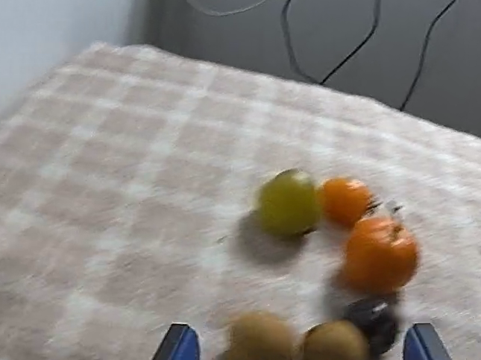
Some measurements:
[INFO] the green grape seen at <288, 202> range from camera (cm): 22.5
[INFO] the green grape seen at <288, 202> width across (cm): 3.0
[INFO] the brownish-yellow fruit seen at <259, 353> depth value (cm): 16.5
